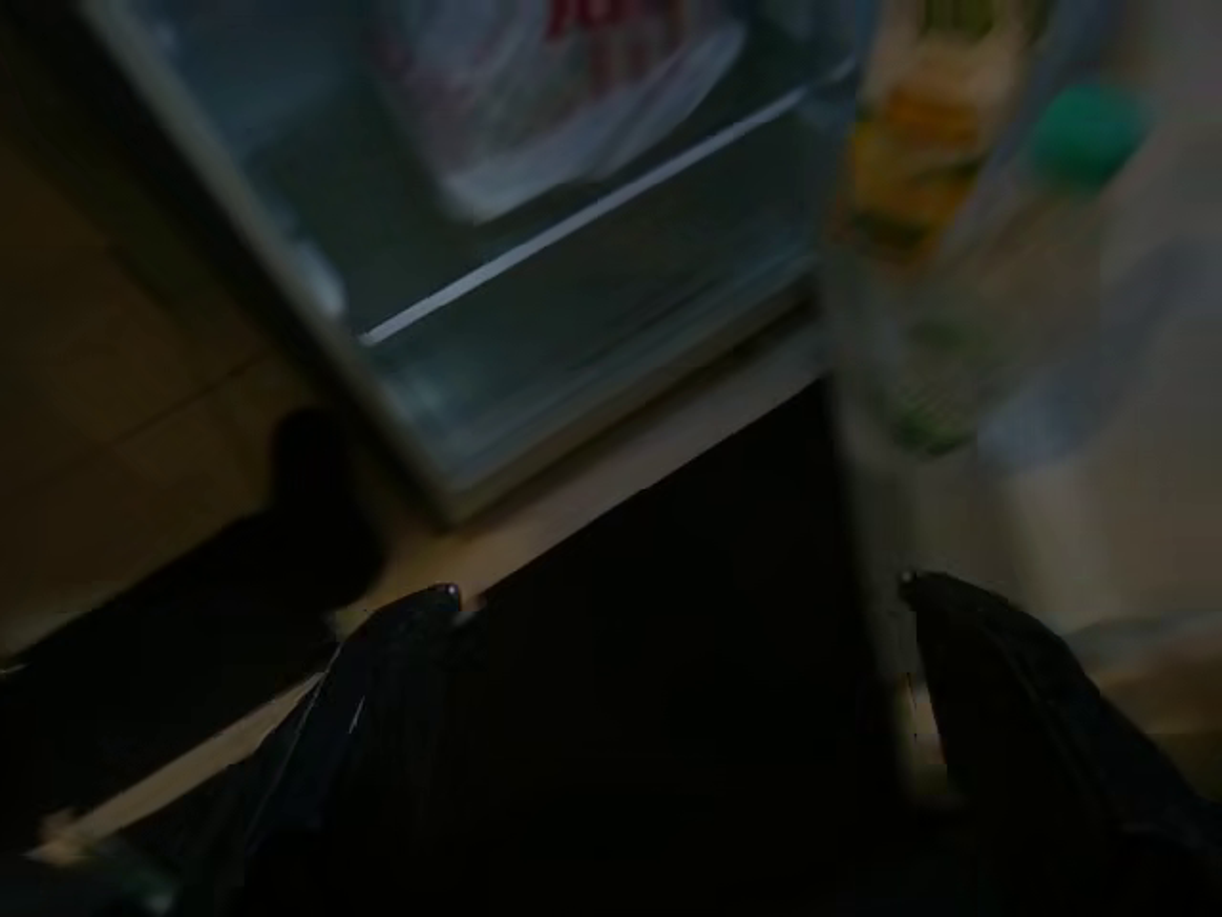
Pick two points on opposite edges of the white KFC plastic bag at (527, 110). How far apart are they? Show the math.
True size ≈ 19.3 cm
Edge pixels: (400, 110), (690, 110)
Apparent size = 690 - 400 = 290 px
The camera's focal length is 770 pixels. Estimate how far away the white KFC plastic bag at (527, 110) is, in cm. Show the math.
Distance from the camera = focal length · true size / apparent size = 770 · 19.3 / 290 = 51.2 cm
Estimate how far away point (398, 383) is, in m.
0.50
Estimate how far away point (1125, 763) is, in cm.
6.9
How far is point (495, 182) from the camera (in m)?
0.50
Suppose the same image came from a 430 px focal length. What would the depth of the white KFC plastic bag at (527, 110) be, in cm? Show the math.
Distance from the camera = focal length · true size / apparent size = 430 · 19.3 / 290 = 28.6 cm
